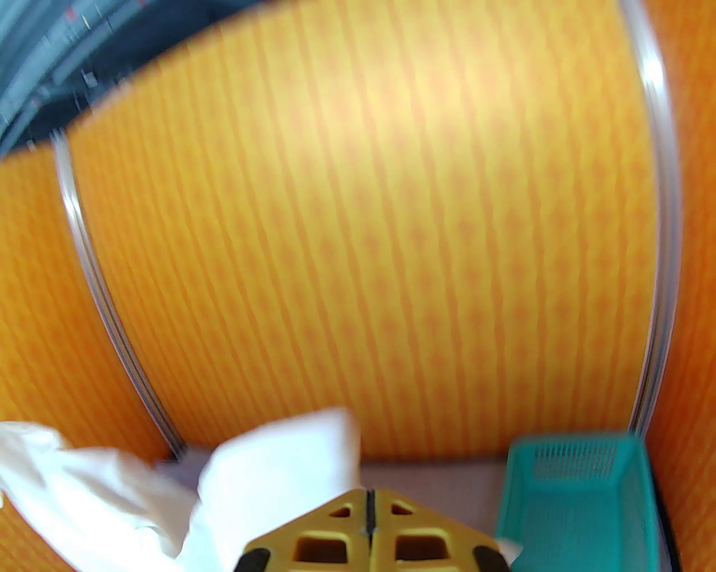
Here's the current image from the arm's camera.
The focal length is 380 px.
Estimate the camera's range to point column 160, row 53.
[A] 112.8 cm [B] 233.8 cm
[B]
Where along the depth axis is point column 108, row 179, counting from the camera?
[A] 180.2 cm [B] 65.9 cm [C] 108.9 cm [D] 39.8 cm
[B]
What is the true 3D distance from point column 297, row 228 to point column 213, row 280?
[A] 5.9 cm [B] 21.4 cm [C] 11.3 cm
[B]
How far into the scene is point column 578, row 484, counting from the camera?
[A] 86.6 cm [B] 57.1 cm [C] 131.3 cm [D] 199.2 cm
[B]
Range to point column 159, row 233?
[A] 68.0 cm [B] 139.6 cm
[A]
